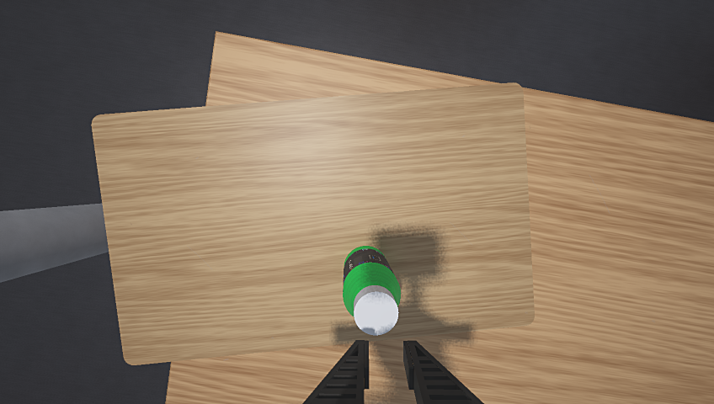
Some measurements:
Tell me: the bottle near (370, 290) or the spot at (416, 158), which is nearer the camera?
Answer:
bottle near (370, 290)
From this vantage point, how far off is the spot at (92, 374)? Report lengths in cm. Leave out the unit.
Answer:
98.6
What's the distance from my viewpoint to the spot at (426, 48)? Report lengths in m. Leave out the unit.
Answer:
0.961
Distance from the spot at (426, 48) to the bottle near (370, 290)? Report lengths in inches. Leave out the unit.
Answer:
37.8
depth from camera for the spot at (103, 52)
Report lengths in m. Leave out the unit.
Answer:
0.929
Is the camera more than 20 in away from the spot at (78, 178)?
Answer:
yes
